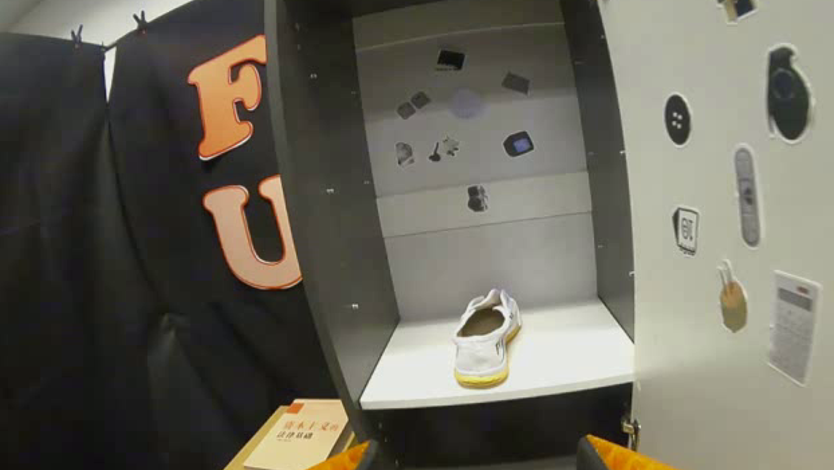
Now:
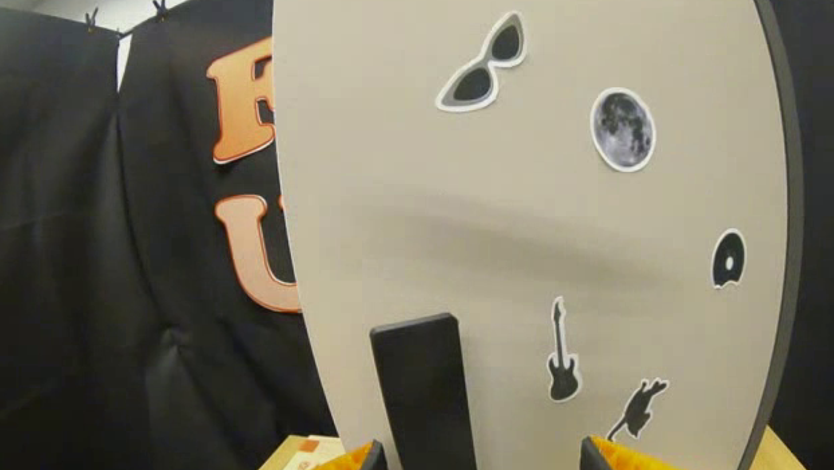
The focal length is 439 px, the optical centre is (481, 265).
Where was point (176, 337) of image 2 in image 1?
[173, 321]
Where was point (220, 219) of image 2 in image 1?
[208, 209]
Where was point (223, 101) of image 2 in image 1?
[204, 103]
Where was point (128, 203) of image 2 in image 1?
[123, 201]
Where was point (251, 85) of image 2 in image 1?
[228, 88]
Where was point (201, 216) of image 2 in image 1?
[191, 208]
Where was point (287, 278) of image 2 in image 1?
[272, 258]
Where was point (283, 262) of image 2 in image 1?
[270, 244]
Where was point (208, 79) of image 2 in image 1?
[189, 85]
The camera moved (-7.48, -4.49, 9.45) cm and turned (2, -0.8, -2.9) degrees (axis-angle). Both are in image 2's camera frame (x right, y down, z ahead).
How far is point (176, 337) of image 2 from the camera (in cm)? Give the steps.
In image 1: (173, 321)
Lens distortion: too large to triangulate
Estimated depth ≈ 94.2 cm
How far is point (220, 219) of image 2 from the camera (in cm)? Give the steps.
In image 1: (208, 209)
Lens distortion: too large to triangulate
Estimated depth ≈ 89.4 cm
